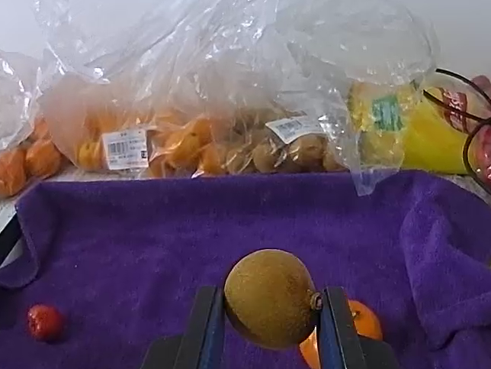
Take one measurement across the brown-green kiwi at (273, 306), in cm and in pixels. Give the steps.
True size: about 2.6 cm
Edges: (250, 254), (292, 346)
Apparent size = sqrt((292 - 250)^2 + (346 - 254)^2) = 101 px
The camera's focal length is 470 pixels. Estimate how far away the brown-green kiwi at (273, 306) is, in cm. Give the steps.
Distance from the camera = focal length * true size / apparent size = 470 * 2.6 / 101 = 12.1 cm
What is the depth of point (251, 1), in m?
0.25
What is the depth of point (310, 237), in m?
0.35
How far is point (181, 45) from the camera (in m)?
0.35
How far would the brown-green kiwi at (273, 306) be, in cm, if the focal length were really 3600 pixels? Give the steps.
Distance from the camera = focal length * true size / apparent size = 3600 * 2.6 / 101 = 92.7 cm
